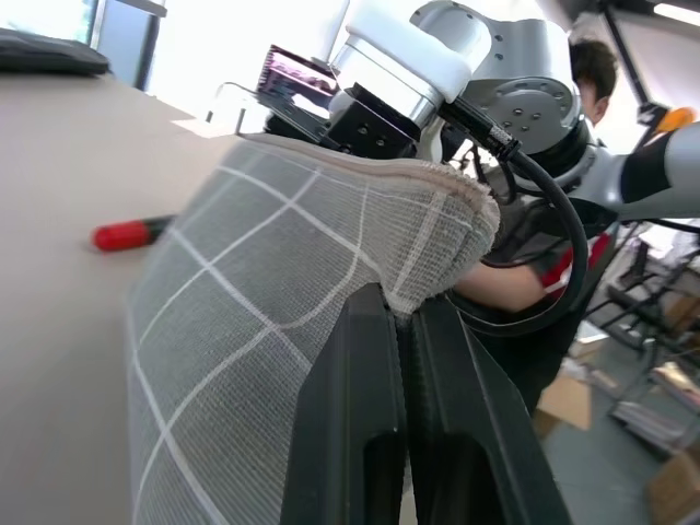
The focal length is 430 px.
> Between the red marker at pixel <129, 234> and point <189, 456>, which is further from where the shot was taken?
the red marker at pixel <129, 234>
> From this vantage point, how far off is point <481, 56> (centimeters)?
21.5 centimeters
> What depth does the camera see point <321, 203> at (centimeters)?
13.5 centimeters
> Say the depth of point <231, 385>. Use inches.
4.4 inches
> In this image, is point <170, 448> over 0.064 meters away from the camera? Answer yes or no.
yes
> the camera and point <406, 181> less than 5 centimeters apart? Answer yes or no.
no
